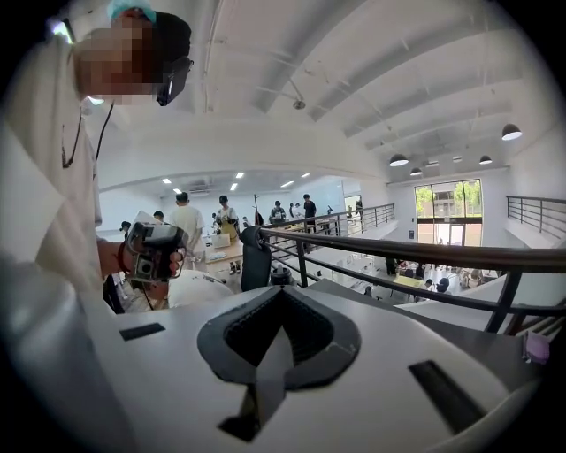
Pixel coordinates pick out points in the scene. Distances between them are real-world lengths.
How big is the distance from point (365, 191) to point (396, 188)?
190.2 cm

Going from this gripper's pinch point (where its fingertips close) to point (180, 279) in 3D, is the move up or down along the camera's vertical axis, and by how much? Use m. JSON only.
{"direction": "down", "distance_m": 0.284}

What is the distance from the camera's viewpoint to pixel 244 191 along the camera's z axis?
5.689 meters

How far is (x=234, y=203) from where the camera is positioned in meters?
5.732

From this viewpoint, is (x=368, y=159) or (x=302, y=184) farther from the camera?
(x=302, y=184)

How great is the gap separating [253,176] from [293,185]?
5.462 ft

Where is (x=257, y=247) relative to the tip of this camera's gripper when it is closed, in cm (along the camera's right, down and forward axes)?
(-17.0, 11.9, 81.3)

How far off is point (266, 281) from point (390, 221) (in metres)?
6.351

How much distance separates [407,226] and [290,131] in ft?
19.816

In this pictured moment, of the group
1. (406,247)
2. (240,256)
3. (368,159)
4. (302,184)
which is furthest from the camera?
(302,184)

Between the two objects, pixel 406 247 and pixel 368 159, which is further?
pixel 368 159

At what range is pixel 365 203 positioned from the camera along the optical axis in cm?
456.7

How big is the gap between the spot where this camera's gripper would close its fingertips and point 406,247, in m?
0.664

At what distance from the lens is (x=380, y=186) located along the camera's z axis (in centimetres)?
486.5

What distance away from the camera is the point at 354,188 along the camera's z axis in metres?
4.804

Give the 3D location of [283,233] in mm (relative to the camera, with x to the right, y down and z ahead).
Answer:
(3, 116, 1492)

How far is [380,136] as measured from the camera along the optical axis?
10.815 ft

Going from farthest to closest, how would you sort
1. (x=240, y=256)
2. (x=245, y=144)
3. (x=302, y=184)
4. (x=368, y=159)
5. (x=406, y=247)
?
(x=302, y=184)
(x=368, y=159)
(x=245, y=144)
(x=240, y=256)
(x=406, y=247)

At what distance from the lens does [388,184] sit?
16.532 ft

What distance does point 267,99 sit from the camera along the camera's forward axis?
2.129 m

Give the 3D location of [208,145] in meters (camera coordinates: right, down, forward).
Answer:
(-1.384, -1.428, 2.095)

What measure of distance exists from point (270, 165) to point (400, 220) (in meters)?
6.045

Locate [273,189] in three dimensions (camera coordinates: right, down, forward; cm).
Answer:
(-39.8, -139.4, 556.6)

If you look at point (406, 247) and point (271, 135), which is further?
point (271, 135)

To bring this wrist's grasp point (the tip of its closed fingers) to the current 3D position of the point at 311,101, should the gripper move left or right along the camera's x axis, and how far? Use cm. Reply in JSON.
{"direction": "right", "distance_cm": 64.9}

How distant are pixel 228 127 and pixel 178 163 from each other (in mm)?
1180

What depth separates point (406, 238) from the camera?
186.46 inches
